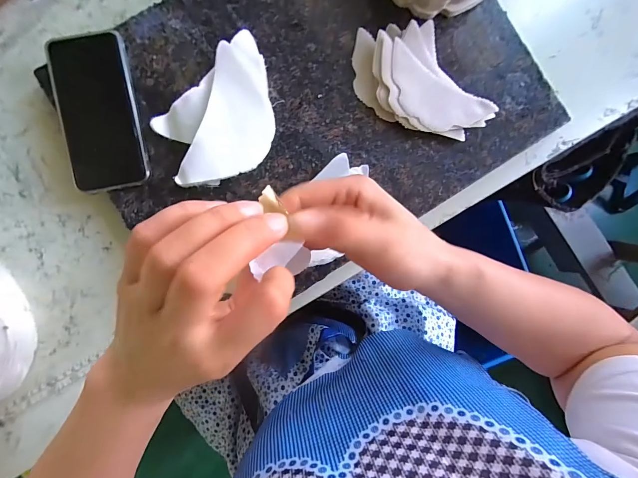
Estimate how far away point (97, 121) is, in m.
0.334
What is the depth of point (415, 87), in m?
0.350
